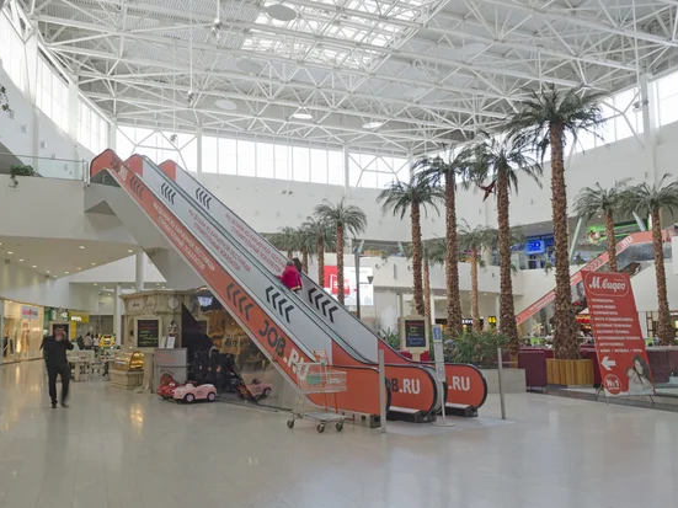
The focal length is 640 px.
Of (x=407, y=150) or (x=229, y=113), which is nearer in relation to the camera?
(x=229, y=113)

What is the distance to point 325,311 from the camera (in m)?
12.7

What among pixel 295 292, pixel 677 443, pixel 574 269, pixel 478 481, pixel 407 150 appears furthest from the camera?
pixel 407 150

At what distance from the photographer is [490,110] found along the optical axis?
4387 centimetres

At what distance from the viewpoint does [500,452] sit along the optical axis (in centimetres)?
716

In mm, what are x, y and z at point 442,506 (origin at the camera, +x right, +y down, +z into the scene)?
(800, 1952, 4952)

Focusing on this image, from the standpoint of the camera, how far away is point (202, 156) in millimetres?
43563

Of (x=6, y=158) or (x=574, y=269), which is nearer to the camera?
(x=6, y=158)

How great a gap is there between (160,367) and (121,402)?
174 cm

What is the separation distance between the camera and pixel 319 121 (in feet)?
142

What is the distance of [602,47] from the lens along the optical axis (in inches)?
1360

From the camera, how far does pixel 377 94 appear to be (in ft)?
127

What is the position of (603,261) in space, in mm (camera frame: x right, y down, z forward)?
(13605, 380, 32782)

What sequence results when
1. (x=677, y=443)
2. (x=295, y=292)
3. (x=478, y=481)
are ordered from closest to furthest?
(x=478, y=481) < (x=677, y=443) < (x=295, y=292)

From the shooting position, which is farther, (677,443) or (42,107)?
(42,107)

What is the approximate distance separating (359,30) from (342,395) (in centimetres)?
2390

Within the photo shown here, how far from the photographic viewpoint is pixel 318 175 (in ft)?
155

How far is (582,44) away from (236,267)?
2585 cm

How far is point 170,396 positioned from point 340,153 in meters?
37.3

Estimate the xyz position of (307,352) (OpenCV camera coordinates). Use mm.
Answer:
(-481, 1484, 9681)

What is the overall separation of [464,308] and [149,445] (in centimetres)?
4412

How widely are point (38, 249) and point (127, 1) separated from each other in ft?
36.6

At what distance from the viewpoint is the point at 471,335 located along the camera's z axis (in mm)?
15893
